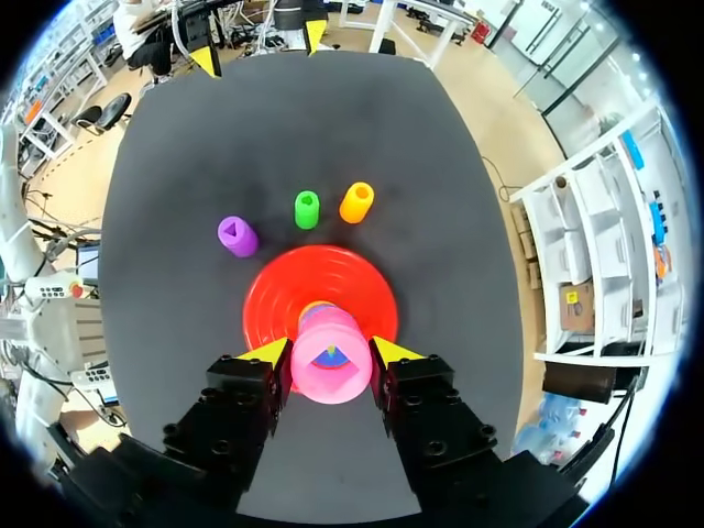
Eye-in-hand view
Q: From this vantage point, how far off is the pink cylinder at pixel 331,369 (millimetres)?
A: 79 millimetres
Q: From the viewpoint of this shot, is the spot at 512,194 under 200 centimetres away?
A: Yep
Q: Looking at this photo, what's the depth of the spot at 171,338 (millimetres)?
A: 229 millimetres
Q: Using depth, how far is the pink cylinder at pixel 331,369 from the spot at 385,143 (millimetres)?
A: 325 millimetres
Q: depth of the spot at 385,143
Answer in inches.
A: 12.4 inches
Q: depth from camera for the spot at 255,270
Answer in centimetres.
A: 26.0 centimetres
